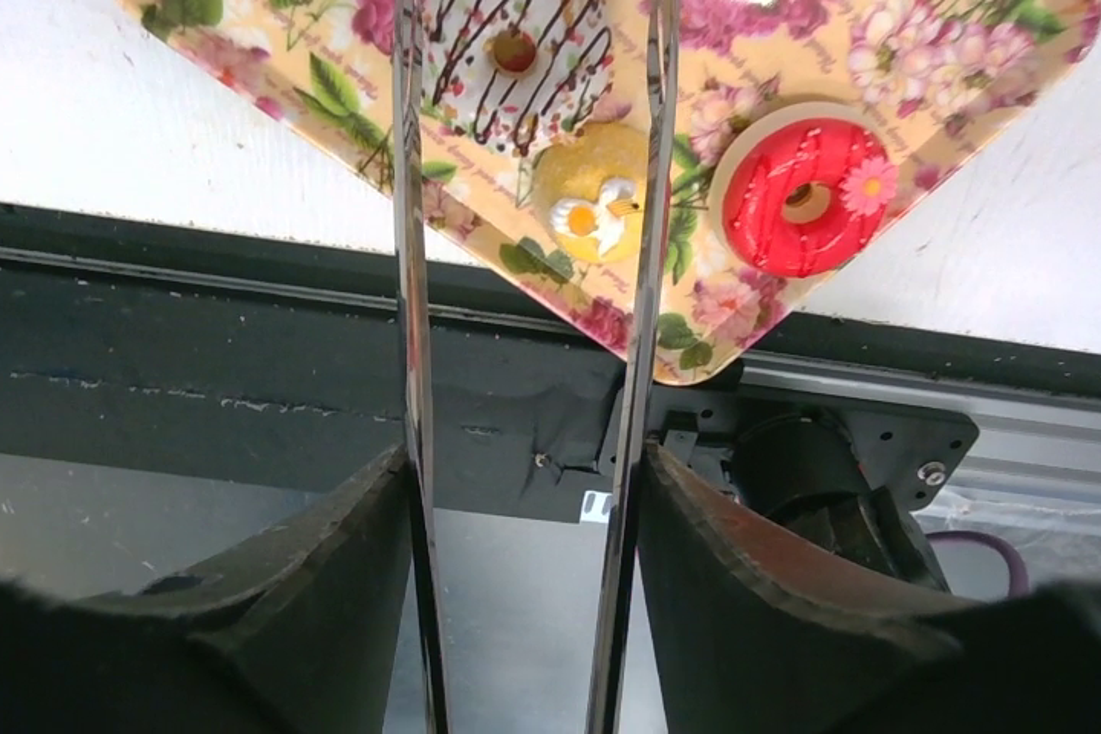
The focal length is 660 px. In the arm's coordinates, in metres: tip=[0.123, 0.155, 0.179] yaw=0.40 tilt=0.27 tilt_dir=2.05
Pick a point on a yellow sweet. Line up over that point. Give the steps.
Yellow sweet: pixel (589, 172)
Going straight down, the gripper lands at: (536, 214)
Error right in the image ≈ 0.020 m
Error up in the image ≈ 0.021 m
Image right, in the arm's axes = (cos(yaw), sin(yaw)) = (cos(0.40), sin(0.40)) = (0.921, 0.389)
Image up, in the arm's axes = (-sin(yaw), cos(yaw)) = (-0.389, 0.921)
Move = error right × image right + error up × image up = 0.020 × (0.921, 0.389) + 0.021 × (-0.389, 0.921) = (0.010, 0.027) m
Target = tip + move = (0.123, 0.155) + (0.010, 0.027) = (0.133, 0.182) m
Distance to move = √(0.010² + 0.027²) = 0.029 m
Lined up before the move (within 0.02 m)? 0.029 ≥ 0.02, so no
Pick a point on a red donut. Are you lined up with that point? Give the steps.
Red donut: pixel (823, 152)
Going straight down, the gripper lands at: (536, 214)
Error right in the image ≈ 0.103 m
Error up in the image ≈ 0.029 m
Image right, in the arm's axes = (cos(yaw), sin(yaw)) = (cos(0.40), sin(0.40)) = (0.921, 0.389)
Image up, in the arm's axes = (-sin(yaw), cos(yaw)) = (-0.389, 0.921)
Move = error right × image right + error up × image up = 0.103 × (0.921, 0.389) + 0.029 × (-0.389, 0.921) = (0.084, 0.067) m
Target = tip + move = (0.123, 0.155) + (0.084, 0.067) = (0.207, 0.222) m
Distance to move = √(0.084² + 0.067²) = 0.107 m
Lined up (within 0.02 m)? 0.107 ≥ 0.02, so no
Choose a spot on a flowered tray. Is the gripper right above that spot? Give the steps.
Flowered tray: pixel (941, 64)
Going straight down, the gripper lands at: (536, 214)
Error right in the image ≈ 0.153 m
Error up in the image ≈ 0.053 m
Image right, in the arm's axes = (cos(yaw), sin(yaw)) = (cos(0.40), sin(0.40)) = (0.921, 0.389)
Image up, in the arm's axes = (-sin(yaw), cos(yaw)) = (-0.389, 0.921)
Move = error right × image right + error up × image up = 0.153 × (0.921, 0.389) + 0.053 × (-0.389, 0.921) = (0.120, 0.108) m
Target = tip + move = (0.123, 0.155) + (0.120, 0.108) = (0.243, 0.263) m
Distance to move = √(0.120² + 0.108²) = 0.161 m
Lined up (within 0.02 m)? 0.161 ≥ 0.02, so no
